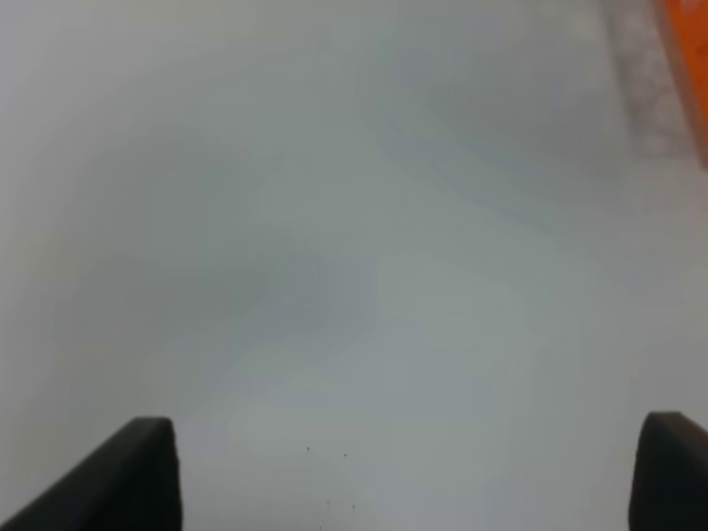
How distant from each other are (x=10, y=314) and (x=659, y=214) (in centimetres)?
31.7

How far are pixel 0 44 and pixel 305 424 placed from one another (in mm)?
279

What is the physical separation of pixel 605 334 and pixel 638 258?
0.04 meters

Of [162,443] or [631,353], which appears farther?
[631,353]

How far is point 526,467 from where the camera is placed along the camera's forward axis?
1.175 ft

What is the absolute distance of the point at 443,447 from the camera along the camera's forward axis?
36.3 cm

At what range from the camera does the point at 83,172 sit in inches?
17.06

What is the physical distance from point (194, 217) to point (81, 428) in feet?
0.37

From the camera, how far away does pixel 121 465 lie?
104 millimetres

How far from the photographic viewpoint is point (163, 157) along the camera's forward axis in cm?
43.5

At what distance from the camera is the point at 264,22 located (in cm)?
47.3

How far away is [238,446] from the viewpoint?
36.7 centimetres

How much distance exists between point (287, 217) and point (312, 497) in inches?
5.43

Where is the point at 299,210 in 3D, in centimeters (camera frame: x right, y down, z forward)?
(-2.7, -2.8, 41.8)

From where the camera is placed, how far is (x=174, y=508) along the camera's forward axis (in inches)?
4.80

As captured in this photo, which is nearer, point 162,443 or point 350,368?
point 162,443

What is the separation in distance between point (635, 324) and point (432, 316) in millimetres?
95

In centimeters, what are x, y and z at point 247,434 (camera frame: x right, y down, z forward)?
(-4.7, 7.5, 36.9)

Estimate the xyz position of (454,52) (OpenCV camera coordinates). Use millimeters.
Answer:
(56, -117, 458)

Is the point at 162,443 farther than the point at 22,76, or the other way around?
the point at 22,76

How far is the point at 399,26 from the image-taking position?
468 mm
